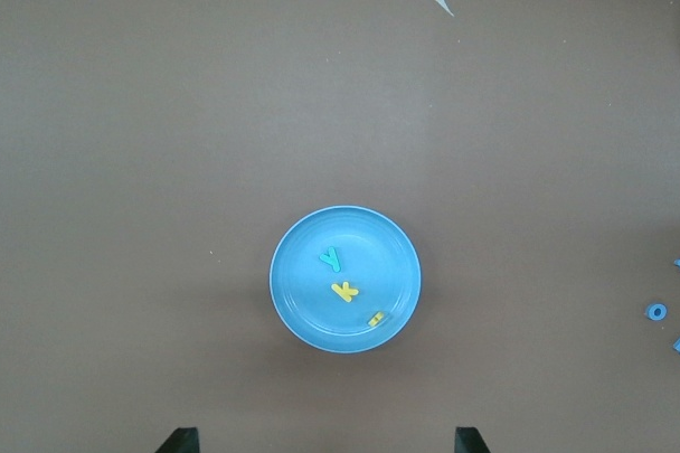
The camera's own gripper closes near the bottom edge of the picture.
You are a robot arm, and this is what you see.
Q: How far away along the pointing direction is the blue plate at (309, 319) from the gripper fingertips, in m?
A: 0.425 m
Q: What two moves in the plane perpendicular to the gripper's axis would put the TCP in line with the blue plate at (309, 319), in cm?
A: left by 5.4 cm, down by 3.8 cm
